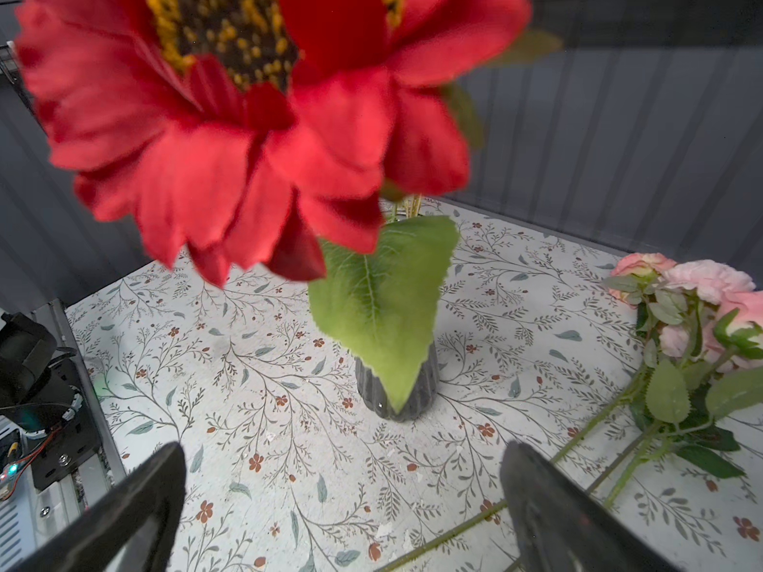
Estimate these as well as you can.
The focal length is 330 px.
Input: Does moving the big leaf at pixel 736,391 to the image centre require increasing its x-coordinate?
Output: no
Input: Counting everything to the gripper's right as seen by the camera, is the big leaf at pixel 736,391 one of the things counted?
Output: yes
